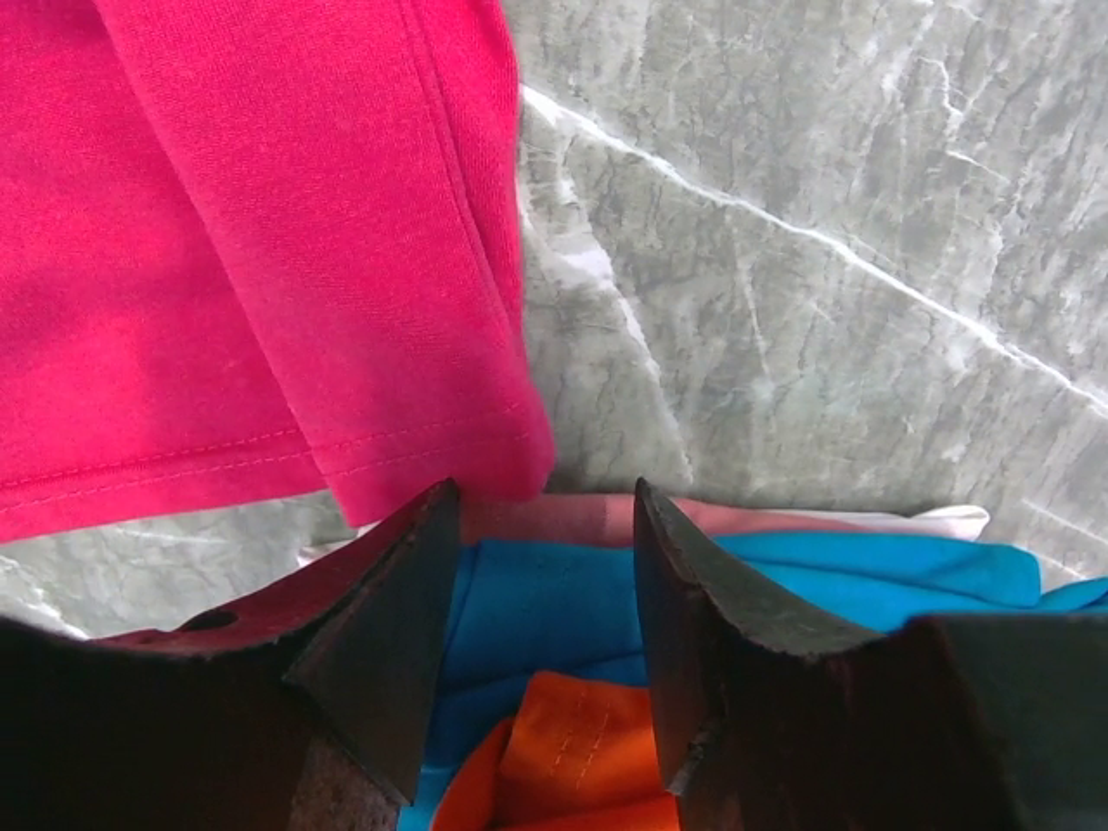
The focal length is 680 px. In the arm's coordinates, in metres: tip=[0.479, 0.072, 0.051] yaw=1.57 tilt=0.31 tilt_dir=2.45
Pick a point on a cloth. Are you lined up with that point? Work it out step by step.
Cloth: at (260, 234)
Where the gripper would land: (533, 455)
Error right in the picture ≈ -0.048 m
Error up in the picture ≈ 0.055 m
Picture right, in the arm's axes = (cos(yaw), sin(yaw)) = (cos(1.57), sin(1.57)) = (0.001, 1.000)
Picture up, in the arm's axes = (-sin(yaw), cos(yaw)) = (-1.000, 0.001)
Move = error right × picture right + error up × picture up = -0.048 × (0.001, 1.000) + 0.055 × (-1.000, 0.001) = (-0.055, -0.048) m
Target = tip + move = (0.479, 0.072) + (-0.055, -0.048) = (0.424, 0.024) m
Distance to move = √((-0.055)² + (-0.048)²) = 0.073 m
Lined up (within 0.02 m)? 0.073 ≥ 0.02, so no
